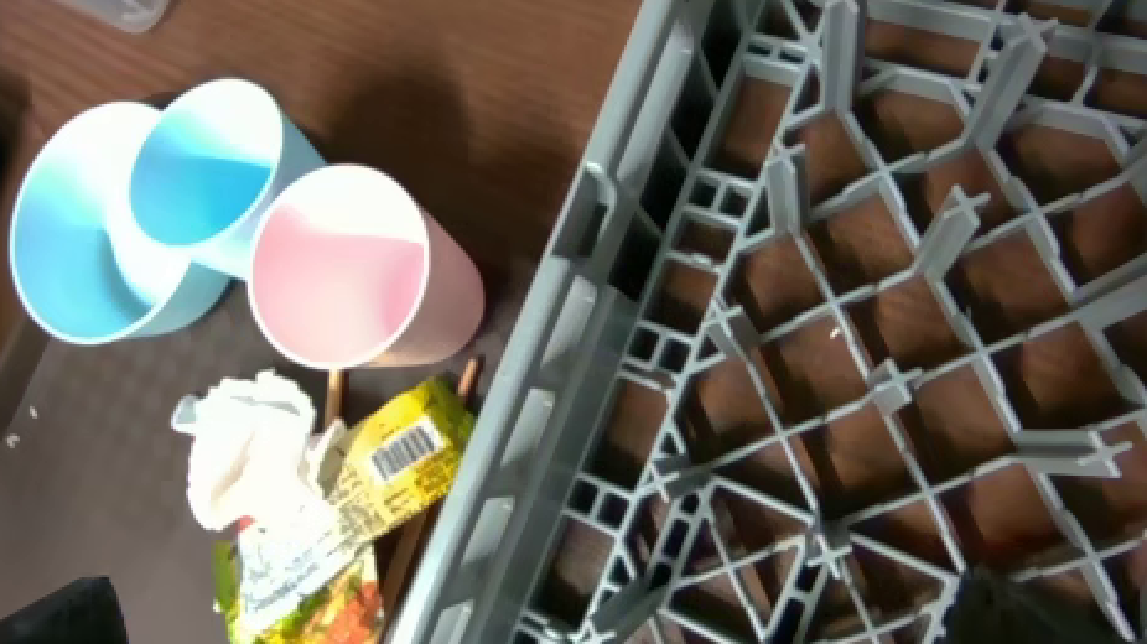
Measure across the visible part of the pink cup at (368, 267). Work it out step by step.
True size ≈ 8.4 cm
Endpoints: (253, 267), (474, 267)
Apparent size = 474 - 253 = 221 px
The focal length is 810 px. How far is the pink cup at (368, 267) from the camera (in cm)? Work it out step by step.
Depth = focal length * true size / apparent size = 810 * 8.4 / 221 = 30.8 cm
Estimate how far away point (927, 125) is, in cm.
31.3
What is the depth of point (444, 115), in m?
0.386
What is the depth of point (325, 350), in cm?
30.3
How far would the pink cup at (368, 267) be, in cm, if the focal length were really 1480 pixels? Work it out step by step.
Depth = focal length * true size / apparent size = 1480 * 8.4 / 221 = 56.3 cm
